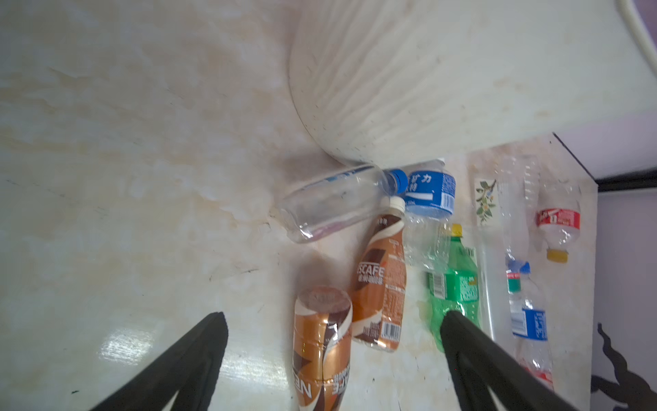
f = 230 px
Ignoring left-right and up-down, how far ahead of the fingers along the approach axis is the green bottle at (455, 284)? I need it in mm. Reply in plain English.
The remaining forward travel before the fingers are even with the green bottle at (455, 284) is 159 mm.
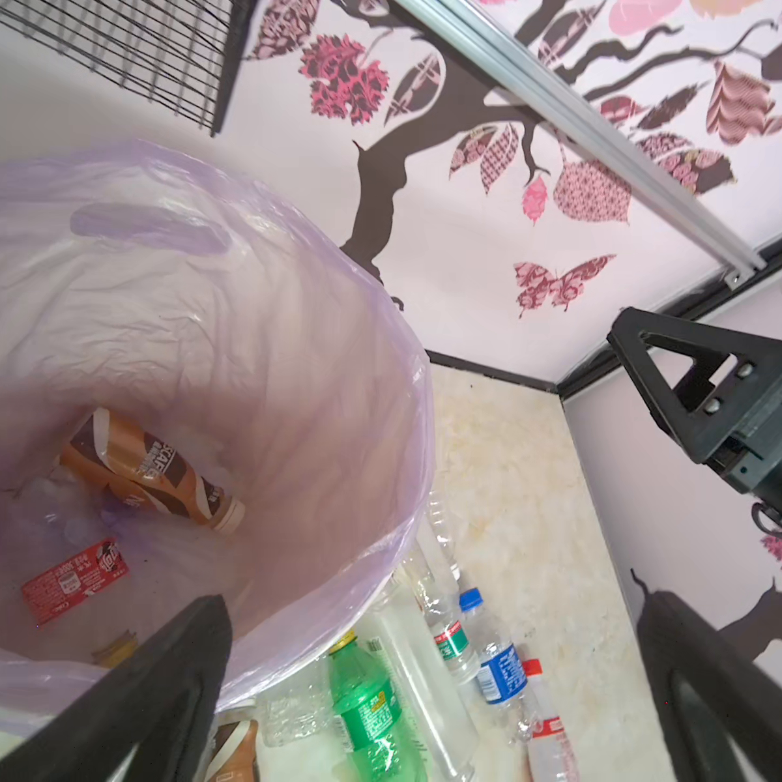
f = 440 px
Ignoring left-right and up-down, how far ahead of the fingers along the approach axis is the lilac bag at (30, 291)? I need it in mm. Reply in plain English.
The remaining forward travel before the fingers are even with the lilac bag at (30, 291) is 196 mm.
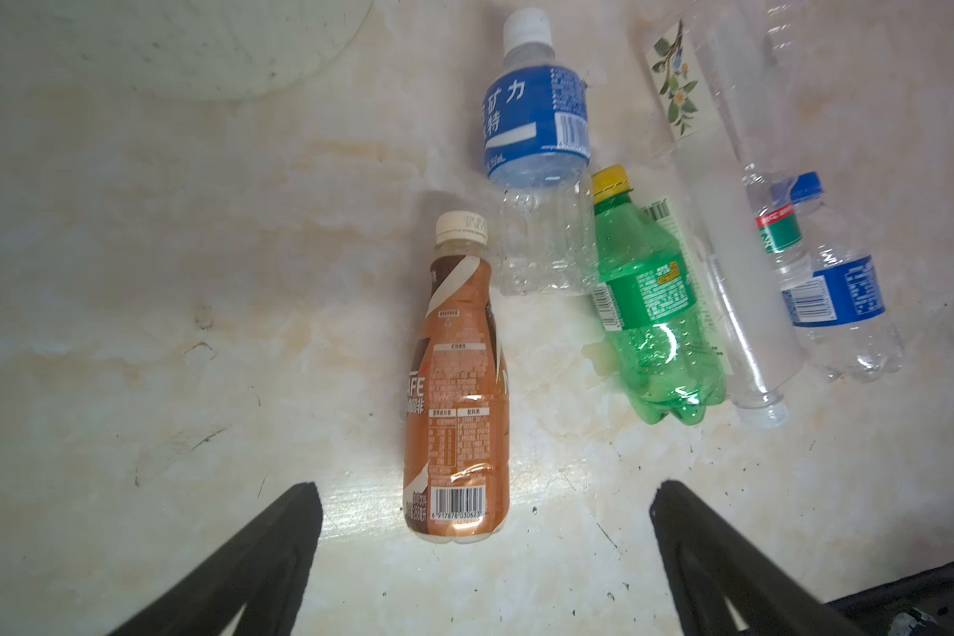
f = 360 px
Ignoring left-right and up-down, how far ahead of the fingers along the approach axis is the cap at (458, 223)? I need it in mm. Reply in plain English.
The remaining forward travel before the fingers are even with the cap at (458, 223) is 146 mm.
